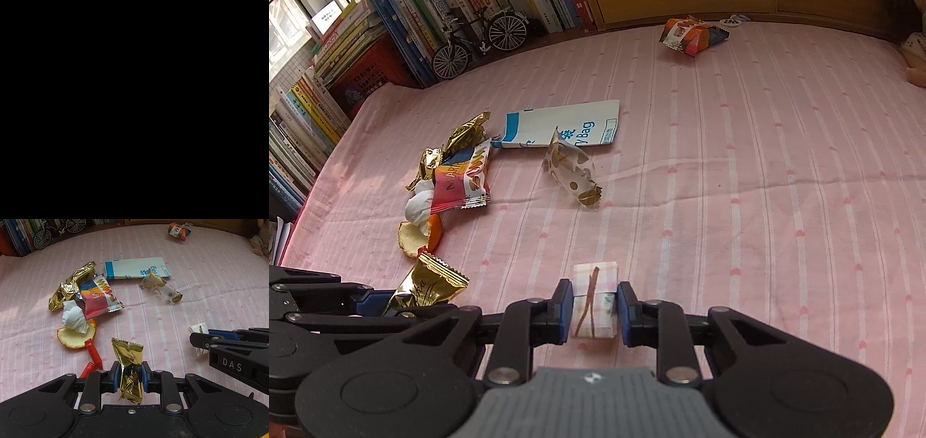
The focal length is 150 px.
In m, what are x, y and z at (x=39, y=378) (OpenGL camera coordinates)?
(-0.155, -0.080, -0.192)

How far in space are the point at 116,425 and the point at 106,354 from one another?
16.2 centimetres

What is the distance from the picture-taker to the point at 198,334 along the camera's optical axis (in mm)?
174

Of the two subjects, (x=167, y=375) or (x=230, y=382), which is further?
(x=230, y=382)

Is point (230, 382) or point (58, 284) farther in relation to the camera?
point (58, 284)

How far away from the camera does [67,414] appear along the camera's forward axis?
50 millimetres

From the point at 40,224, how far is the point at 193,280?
0.46m

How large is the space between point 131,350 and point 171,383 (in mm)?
72

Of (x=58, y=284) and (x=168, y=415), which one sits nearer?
(x=168, y=415)

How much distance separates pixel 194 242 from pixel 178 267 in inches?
5.17

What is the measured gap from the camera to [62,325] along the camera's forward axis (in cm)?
22.7

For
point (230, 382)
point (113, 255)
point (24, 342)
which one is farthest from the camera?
point (113, 255)

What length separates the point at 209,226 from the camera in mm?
364

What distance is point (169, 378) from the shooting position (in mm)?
90

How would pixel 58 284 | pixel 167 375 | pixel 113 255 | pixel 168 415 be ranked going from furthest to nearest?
pixel 113 255
pixel 58 284
pixel 167 375
pixel 168 415

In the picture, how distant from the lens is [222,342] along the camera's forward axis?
0.400 feet

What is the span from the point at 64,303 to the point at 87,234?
27.2 centimetres

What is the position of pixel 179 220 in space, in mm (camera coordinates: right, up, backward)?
(144, 341, -356)

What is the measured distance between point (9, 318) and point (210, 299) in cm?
41.9

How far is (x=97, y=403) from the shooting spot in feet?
0.20

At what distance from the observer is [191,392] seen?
78 mm

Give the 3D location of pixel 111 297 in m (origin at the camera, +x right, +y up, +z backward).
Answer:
(-0.034, 0.047, -0.219)

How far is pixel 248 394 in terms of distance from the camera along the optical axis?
172 mm
